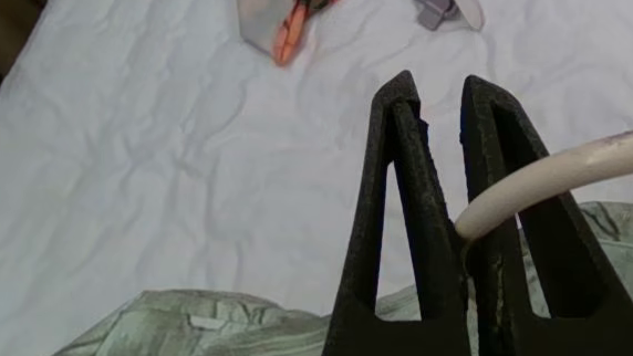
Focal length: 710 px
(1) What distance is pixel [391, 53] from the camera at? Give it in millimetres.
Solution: about 818 mm
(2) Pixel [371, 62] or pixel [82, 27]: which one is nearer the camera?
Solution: pixel [371, 62]
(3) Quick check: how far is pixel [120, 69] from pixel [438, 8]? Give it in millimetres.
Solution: about 430 mm
